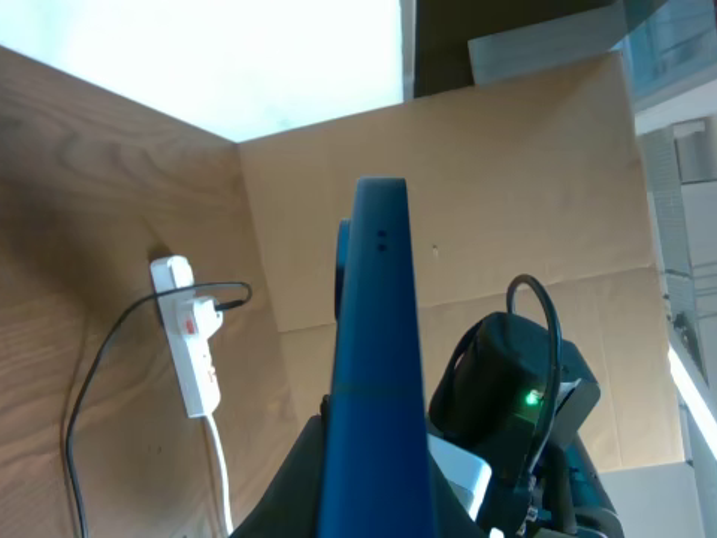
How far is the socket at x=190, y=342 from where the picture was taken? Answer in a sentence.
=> The range from the camera to the socket at x=190, y=342 is 60.0 cm.
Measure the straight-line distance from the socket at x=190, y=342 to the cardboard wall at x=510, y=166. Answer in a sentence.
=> Taking depth into account, the socket at x=190, y=342 and the cardboard wall at x=510, y=166 are 65.2 cm apart.
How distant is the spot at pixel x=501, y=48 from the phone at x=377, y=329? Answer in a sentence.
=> The spot at pixel x=501, y=48 lies at a distance from the phone at x=377, y=329 of about 102.2 cm.
